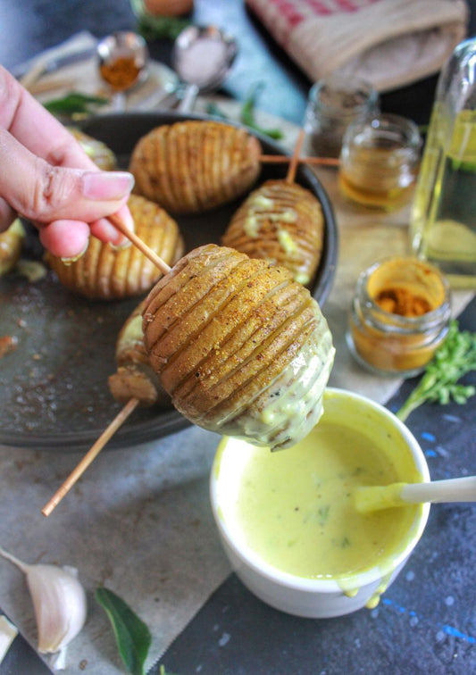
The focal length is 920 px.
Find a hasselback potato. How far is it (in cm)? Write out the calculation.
Location: (239, 346)
Edge pixels: (173, 268), (309, 430)
Span in pixels = sqrt((309 - 173)^2 + (430 - 268)^2) = 212 px
True span ≈ 6.9 cm
Depth = focal length * true span / span in pixels = 920 * 6.9 / 212 = 29.9 cm
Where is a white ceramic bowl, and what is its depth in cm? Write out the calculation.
Location: (310, 587)
Edge pixels: (258, 596), (396, 418)
Span in pixels = sqrt((396 - 258)^2 + (596 - 418)^2) = 225 px
True span ≈ 8.3 cm
Depth = focal length * true span / span in pixels = 920 * 8.3 / 225 = 33.9 cm
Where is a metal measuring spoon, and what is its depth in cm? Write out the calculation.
Location: (202, 61)
Edge pixels: (183, 112), (214, 26)
Span in pixels = sqrt((214 - 183)^2 + (112 - 26)^2) = 91 px
True span ≈ 5.8 cm
Depth = focal length * true span / span in pixels = 920 * 5.8 / 91 = 58.6 cm
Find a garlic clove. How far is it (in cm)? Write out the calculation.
Location: (56, 605)
Edge pixels: (50, 565), (62, 647)
Span in pixels = sqrt((62 - 50)^2 + (647 - 565)^2) = 83 px
True span ≈ 3.3 cm
Depth = focal length * true span / span in pixels = 920 * 3.3 / 83 = 36.6 cm
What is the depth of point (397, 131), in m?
0.495
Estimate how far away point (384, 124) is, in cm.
49.4
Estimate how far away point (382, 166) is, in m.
0.478
